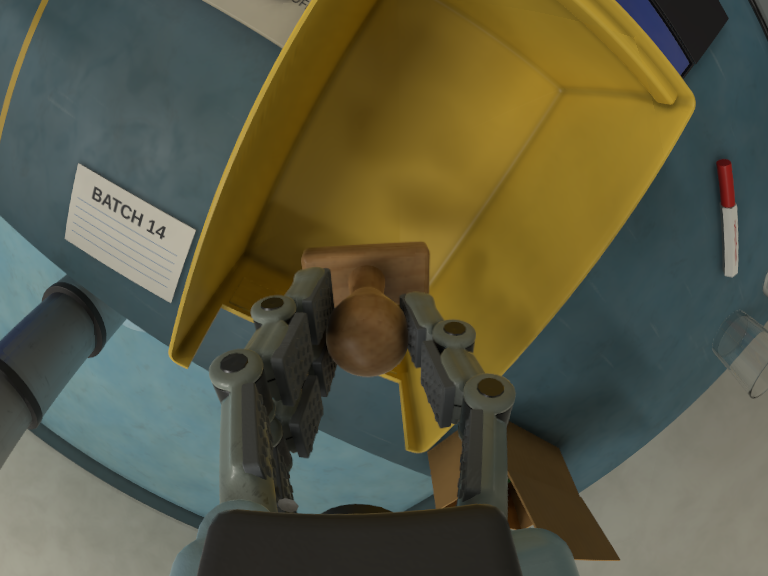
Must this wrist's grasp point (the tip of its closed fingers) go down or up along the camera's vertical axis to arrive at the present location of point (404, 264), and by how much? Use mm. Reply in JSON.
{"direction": "up", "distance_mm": 26}

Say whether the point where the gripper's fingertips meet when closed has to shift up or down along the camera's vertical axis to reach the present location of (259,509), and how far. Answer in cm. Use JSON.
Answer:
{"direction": "down", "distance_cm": 2.4}

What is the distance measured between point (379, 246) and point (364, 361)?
7.0cm

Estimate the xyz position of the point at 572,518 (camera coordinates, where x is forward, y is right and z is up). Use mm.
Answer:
(278, 183, -224)

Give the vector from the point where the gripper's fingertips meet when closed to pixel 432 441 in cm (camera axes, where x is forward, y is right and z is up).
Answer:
(5.0, 3.4, -7.2)

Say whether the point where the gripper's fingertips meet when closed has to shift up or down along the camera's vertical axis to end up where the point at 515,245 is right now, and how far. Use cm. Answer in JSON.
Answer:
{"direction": "up", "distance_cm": 3.9}

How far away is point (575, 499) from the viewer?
1.064 ft

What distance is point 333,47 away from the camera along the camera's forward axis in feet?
0.525

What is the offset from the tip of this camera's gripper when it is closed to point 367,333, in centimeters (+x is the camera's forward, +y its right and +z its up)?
(-2.0, 0.1, -0.1)

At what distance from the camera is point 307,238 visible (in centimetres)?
26.0

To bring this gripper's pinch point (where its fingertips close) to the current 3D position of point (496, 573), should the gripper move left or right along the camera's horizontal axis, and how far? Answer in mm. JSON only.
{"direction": "right", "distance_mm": 16}

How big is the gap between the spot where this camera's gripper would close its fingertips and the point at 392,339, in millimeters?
20

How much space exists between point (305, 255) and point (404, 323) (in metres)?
0.066

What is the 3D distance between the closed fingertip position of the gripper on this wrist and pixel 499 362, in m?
0.074

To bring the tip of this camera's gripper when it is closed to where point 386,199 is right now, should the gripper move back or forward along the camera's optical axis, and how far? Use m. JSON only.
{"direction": "forward", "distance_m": 0.104}

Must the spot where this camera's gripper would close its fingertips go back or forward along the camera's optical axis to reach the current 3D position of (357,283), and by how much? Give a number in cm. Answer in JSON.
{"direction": "forward", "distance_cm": 1.8}

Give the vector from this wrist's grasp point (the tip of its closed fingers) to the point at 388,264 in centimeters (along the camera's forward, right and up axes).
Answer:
(3.0, 0.9, 2.6)

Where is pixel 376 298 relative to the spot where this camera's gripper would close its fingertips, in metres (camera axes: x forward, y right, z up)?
(-0.011, 0.004, 0.011)

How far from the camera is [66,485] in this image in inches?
55.31
